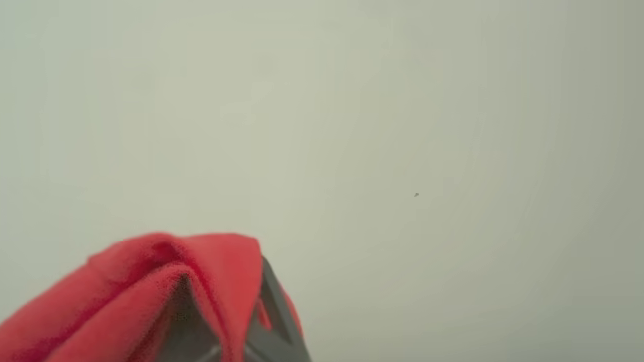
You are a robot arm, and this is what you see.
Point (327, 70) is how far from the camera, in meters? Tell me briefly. The camera sees point (327, 70) at a depth of 0.569 m.
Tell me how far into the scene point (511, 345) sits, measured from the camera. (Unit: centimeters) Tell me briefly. Seen from the camera, point (511, 345) lies at a depth of 70.4 cm.
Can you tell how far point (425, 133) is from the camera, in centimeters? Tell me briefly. The depth of point (425, 133) is 60.9 cm.
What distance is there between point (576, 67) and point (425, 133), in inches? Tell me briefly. A string stretched from point (576, 67) to point (425, 133) would measure 7.5 in.
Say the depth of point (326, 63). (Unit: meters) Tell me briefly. Relative to the camera, point (326, 63) sits at a depth of 0.567 m.
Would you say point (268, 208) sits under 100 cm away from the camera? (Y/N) Y
